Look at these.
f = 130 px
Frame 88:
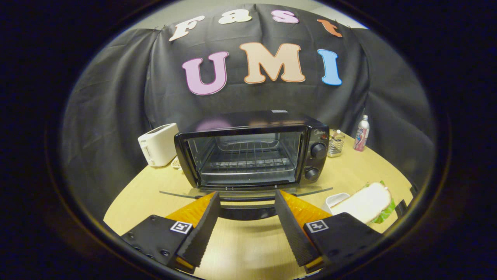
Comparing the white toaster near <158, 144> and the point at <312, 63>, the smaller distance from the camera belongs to the white toaster near <158, 144>.
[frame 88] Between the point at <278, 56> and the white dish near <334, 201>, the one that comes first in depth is the white dish near <334, 201>.
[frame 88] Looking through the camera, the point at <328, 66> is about 21.6 inches away.
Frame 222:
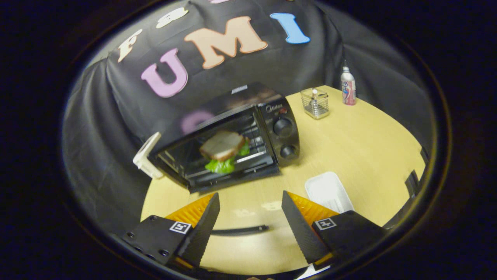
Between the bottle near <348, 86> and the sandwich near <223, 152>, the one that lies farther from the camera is the bottle.
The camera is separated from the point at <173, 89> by 22.5 inches.
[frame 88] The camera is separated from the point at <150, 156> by 17.2 inches.
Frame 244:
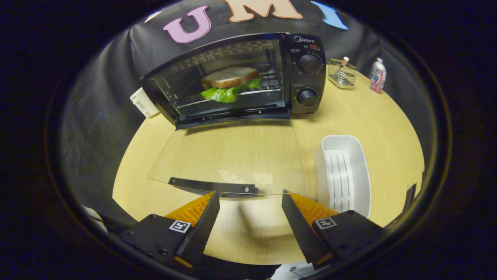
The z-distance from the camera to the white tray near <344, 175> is 6.5 inches.
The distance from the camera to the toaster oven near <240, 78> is 7.8 inches.
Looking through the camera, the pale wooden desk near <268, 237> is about 5.6 inches away.
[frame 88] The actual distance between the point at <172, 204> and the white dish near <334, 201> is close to 17.2 inches.
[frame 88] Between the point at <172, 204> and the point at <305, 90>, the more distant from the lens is the point at <305, 90>.
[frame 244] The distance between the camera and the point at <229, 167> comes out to 9.0 inches.
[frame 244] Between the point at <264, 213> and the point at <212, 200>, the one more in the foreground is the point at <212, 200>.
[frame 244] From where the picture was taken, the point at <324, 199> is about 5.2 inches away.
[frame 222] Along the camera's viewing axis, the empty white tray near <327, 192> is 8.7 inches out.
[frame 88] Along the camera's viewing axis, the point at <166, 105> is 27.1 inches out.
